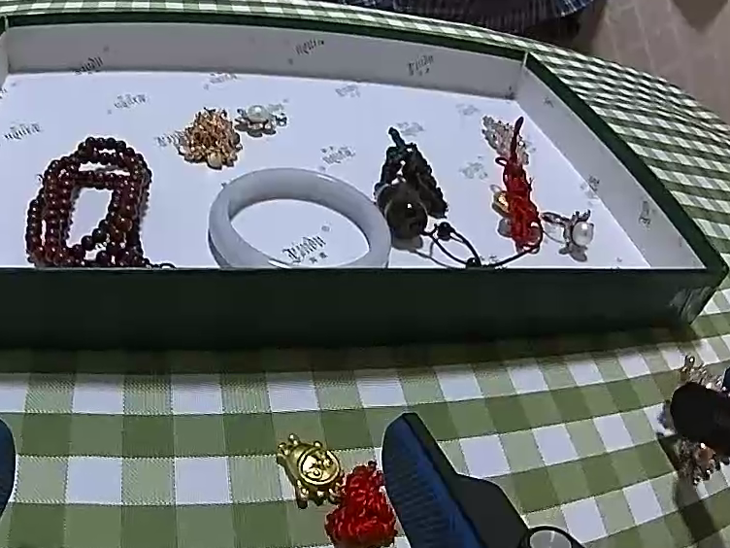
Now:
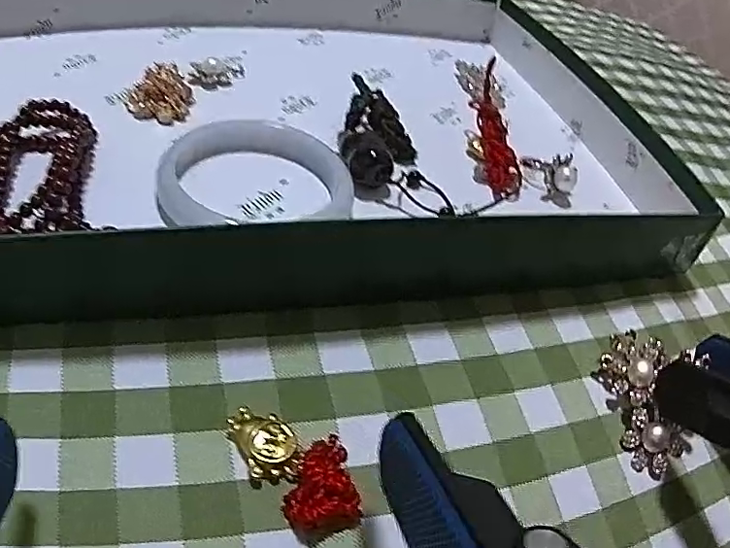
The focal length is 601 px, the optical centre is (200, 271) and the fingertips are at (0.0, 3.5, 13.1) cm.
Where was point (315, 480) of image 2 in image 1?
[358, 501]
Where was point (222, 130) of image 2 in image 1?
[271, 177]
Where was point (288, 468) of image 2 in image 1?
[331, 490]
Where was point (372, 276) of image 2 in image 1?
[407, 321]
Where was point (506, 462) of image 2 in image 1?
[521, 492]
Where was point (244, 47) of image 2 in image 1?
[285, 95]
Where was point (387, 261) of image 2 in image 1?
[420, 308]
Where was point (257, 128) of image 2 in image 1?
[303, 177]
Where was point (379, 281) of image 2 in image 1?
[413, 326]
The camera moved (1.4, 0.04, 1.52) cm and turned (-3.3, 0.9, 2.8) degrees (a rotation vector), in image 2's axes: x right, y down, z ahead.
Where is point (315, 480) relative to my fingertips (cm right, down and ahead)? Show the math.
Same point in image 1: (358, 501)
Lens distortion: too large to triangulate
Depth by eye ≈ 13.0 cm
Right of the camera ≈ 2.6 cm
Down from the camera ≈ 4.8 cm
From the fingertips = (right, down, depth) − fingertips = (2.6, 4.8, 13.0) − (0.0, 3.5, 13.1) = (2.6, 1.3, -0.1) cm
Would the fingertips close on that exact spot? maybe
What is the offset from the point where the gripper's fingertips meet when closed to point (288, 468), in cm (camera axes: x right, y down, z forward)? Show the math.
Same point in image 1: (331, 490)
Lens distortion: too large to triangulate
Depth by eye ≈ 14.1 cm
Right of the camera ≈ 2.2 cm
Down from the camera ≈ 4.8 cm
From the fingertips = (right, down, depth) − fingertips = (2.2, 4.8, 14.1) − (0.0, 3.5, 13.1) = (2.2, 1.3, 1.0) cm
Would the fingertips close on that exact spot? maybe
